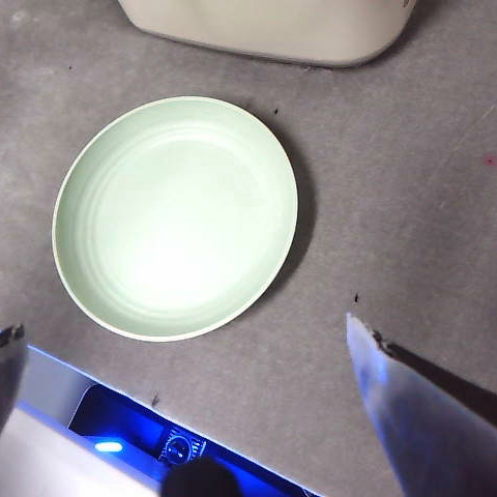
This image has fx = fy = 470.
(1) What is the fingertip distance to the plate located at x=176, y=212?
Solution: 25.1 cm.
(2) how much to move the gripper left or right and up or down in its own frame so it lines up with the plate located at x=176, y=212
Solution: 1.2 cm left, 3.9 cm down.
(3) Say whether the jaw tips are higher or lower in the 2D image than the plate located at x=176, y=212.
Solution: Lower.
